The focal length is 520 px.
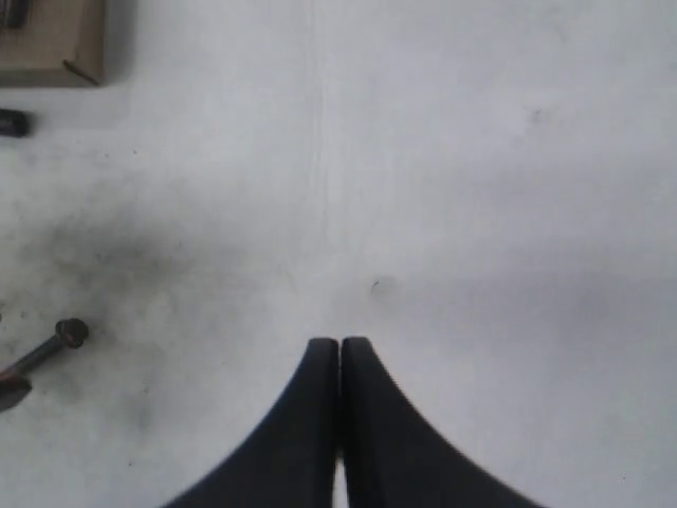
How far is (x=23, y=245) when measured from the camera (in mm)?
342

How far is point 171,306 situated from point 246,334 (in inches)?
2.05

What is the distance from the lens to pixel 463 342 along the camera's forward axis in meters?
0.323

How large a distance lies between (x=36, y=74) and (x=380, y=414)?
13.06 inches

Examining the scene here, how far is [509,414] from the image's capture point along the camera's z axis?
31.8cm

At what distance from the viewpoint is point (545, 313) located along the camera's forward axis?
32.3 centimetres

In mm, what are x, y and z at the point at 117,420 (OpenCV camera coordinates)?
(-140, 121, 329)

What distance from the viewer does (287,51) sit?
346 millimetres

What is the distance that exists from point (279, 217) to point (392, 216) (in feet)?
0.240

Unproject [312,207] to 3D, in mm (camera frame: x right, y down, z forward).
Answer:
(-18, -14, 336)

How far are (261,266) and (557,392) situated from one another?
198 millimetres

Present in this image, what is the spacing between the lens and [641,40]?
337mm

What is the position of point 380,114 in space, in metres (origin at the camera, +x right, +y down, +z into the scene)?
(0.026, -0.075, 0.340)

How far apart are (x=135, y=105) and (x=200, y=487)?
1.077 ft

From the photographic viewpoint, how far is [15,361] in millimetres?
335

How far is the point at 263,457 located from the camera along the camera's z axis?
71 mm

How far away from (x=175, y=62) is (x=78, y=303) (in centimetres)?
17.0

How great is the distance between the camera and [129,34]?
0.352m
